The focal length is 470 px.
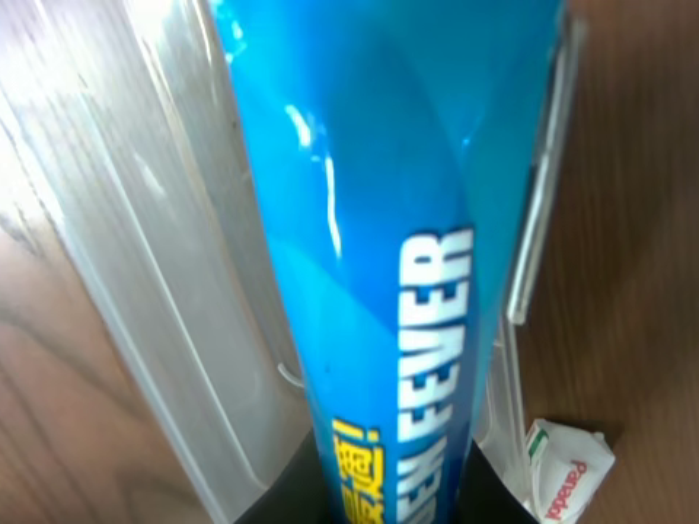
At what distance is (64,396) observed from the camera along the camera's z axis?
0.296m

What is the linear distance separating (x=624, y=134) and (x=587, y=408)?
0.182m

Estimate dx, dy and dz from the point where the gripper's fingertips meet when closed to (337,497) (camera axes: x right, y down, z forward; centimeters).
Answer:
(-0.9, -0.5, -3.5)

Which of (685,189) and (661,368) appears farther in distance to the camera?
(661,368)

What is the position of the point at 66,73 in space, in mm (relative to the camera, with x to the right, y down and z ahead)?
(-129, -86, 225)

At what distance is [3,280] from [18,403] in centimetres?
8.3

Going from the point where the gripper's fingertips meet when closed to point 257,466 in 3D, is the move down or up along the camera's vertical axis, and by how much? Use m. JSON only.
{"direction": "down", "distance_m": 0.102}

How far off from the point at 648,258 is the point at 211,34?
263mm

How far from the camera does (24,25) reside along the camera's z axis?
0.712 ft

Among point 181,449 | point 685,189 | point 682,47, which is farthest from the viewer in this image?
point 181,449

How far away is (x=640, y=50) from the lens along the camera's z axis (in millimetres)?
219

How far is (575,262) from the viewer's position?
26.4cm

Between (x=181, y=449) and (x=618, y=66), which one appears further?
(x=181, y=449)

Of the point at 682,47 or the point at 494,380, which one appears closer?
the point at 682,47

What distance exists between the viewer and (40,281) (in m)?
0.266

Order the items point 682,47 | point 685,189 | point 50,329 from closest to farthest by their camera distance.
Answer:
point 682,47 → point 685,189 → point 50,329

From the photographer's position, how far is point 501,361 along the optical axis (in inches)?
11.47

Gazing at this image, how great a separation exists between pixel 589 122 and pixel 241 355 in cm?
23.2

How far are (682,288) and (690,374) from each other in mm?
70

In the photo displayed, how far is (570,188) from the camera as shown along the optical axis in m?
0.247

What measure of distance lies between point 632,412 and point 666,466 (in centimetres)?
6.6

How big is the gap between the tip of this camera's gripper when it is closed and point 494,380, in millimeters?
224

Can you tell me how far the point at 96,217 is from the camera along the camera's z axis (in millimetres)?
252

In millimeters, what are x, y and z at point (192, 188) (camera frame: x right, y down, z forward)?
(-79, -37, 246)

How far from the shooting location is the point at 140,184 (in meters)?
0.245

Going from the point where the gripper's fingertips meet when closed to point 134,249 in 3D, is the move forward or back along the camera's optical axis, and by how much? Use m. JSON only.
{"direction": "forward", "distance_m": 0.164}

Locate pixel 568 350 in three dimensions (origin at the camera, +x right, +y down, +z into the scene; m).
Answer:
(0.139, 0.056, 0.289)
